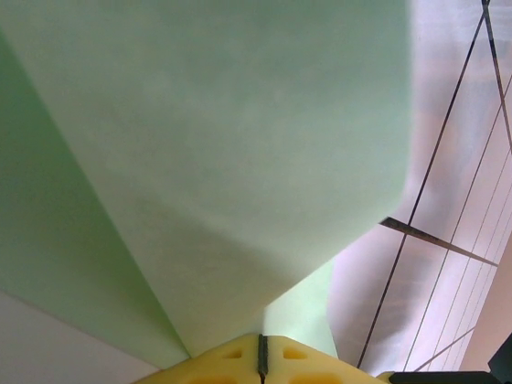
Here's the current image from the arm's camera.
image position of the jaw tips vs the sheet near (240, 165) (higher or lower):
lower
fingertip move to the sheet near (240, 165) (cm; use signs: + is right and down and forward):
[-0.4, -5.1, -0.2]
